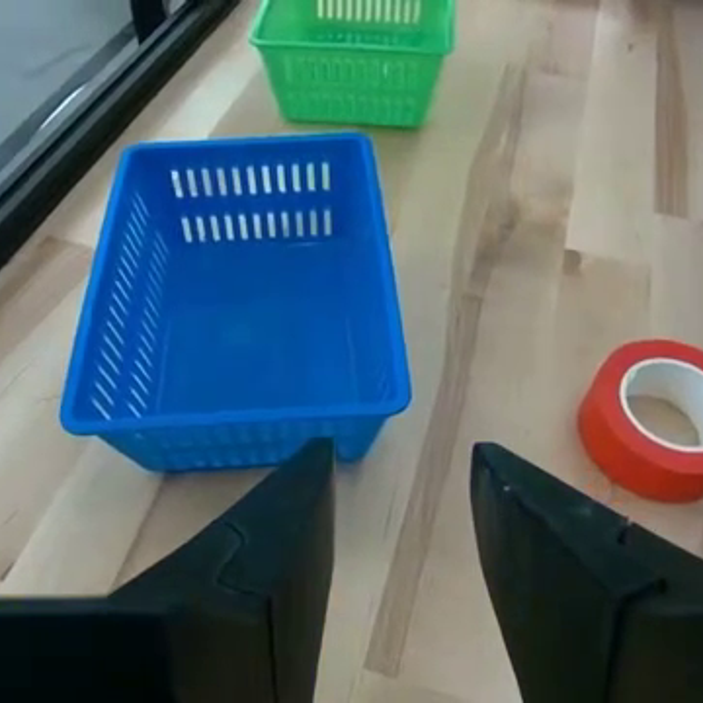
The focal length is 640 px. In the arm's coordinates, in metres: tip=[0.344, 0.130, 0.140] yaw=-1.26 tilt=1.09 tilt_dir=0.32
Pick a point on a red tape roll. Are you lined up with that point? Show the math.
Red tape roll: at (670, 418)
Going straight down, the gripper lands at: (388, 685)
Error right in the image ~ 0.124 m
Error up in the image ~ 0.100 m
Image right, in the arm's axes = (cos(yaw), sin(yaw)) = (cos(-1.26), sin(-1.26)) = (0.306, -0.952)
Image up, in the arm's axes = (-sin(yaw), cos(yaw)) = (0.952, 0.306)
Move = error right * image right + error up * image up = 0.124 * (0.306, -0.952) + 0.100 * (0.952, 0.306) = (0.133, -0.087) m
New position = tip + move = (0.344, 0.130) + (0.133, -0.087) = (0.477, 0.043) m
Distance to move = sqrt(0.133**2 + (-0.087)**2) = 0.159 m
Lined up (within 0.02 m)? 0.159 >= 0.02, so no
